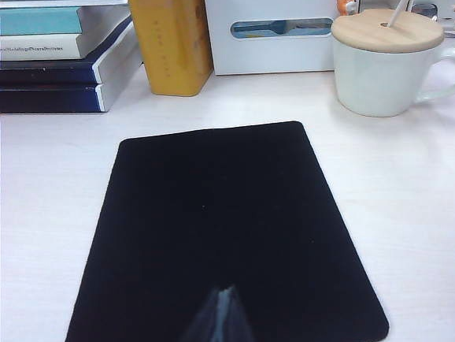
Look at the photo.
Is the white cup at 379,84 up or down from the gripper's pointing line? down
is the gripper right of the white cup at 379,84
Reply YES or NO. NO
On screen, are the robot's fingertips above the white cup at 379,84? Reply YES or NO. NO
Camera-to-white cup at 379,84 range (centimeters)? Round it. 34 centimetres
